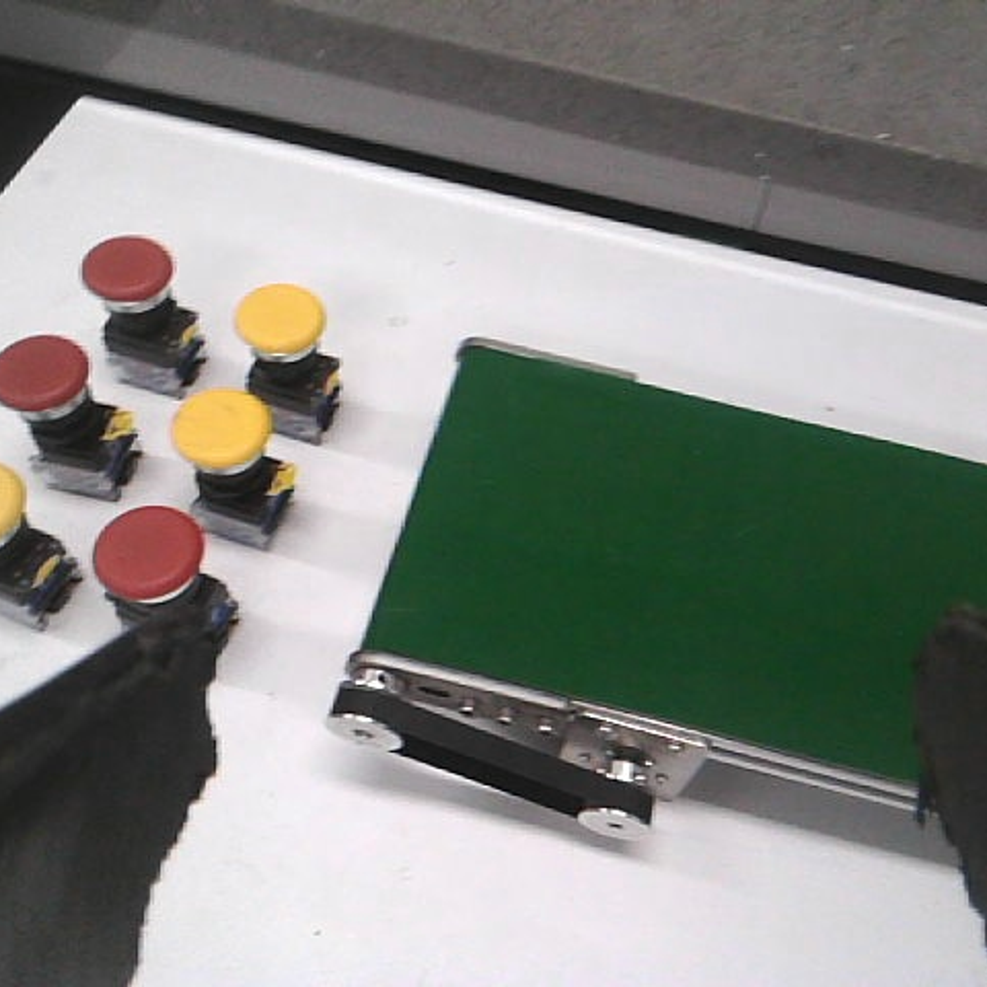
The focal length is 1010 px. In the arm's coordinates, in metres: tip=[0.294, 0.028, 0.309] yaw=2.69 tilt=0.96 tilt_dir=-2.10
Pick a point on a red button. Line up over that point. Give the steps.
Red button: pixel (147, 550)
Going straight down, the gripper lands: below the picture
Gap right in the picture ≈ -0.122 m
Gap up in the picture ≈ 0.137 m
Picture right, in the arm's axes = (cos(yaw), sin(yaw)) = (cos(2.69), sin(2.69)) = (-0.900, 0.436)
Picture up, in the arm's axes = (-sin(yaw), cos(yaw)) = (-0.436, -0.900)
Move = gap right · picture right + gap up · picture up = -0.122 · (-0.900, 0.436) + 0.137 · (-0.436, -0.900) = (0.050, -0.176) m
New position = tip + move = (0.294, 0.028) + (0.050, -0.176) = (0.344, -0.148) m
Distance to move = √(0.050² + (-0.176)²) = 0.183 m
Lined up to begin with (within 0.02 m)? 0.183 ≥ 0.02, so no
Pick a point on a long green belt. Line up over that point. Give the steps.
Long green belt: pixel (722, 570)
Going straight down, the gripper lands: below the picture
Gap right in the picture ≈ 0.092 m
Gap up in the picture ≈ 0.147 m
Picture right, in the arm's axes = (cos(yaw), sin(yaw)) = (cos(2.69), sin(2.69)) = (-0.900, 0.436)
Picture up, in the arm's axes = (-sin(yaw), cos(yaw)) = (-0.436, -0.900)
Move = gap right · picture right + gap up · picture up = 0.092 · (-0.900, 0.436) + 0.147 · (-0.436, -0.900) = (-0.147, -0.092) m
New position = tip + move = (0.294, 0.028) + (-0.147, -0.092) = (0.147, -0.064) m
Distance to move = √((-0.147)² + (-0.092)²) = 0.173 m
Lined up to begin with (within 0.02 m)? 0.173 ≥ 0.02, so no
